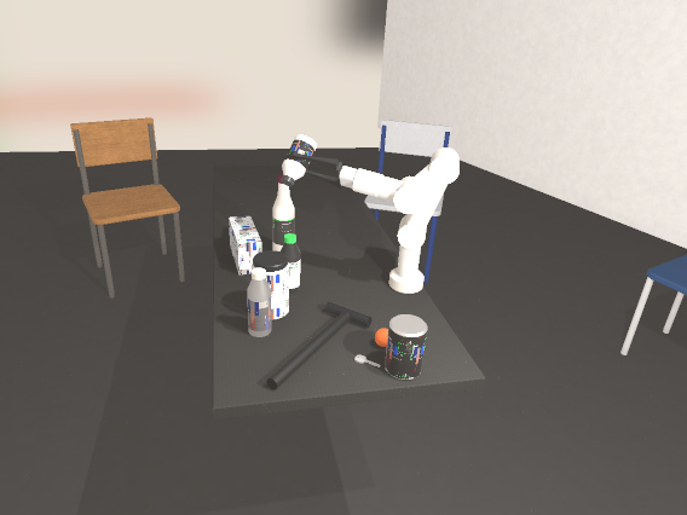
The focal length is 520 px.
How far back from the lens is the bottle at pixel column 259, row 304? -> Maybe 1.08 metres.
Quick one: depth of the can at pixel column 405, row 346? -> 0.98 metres.
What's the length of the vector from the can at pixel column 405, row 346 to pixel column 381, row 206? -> Looks like 2.00 metres.
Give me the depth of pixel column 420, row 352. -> Approximately 1.00 metres.
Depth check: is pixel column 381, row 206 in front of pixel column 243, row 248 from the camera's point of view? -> no
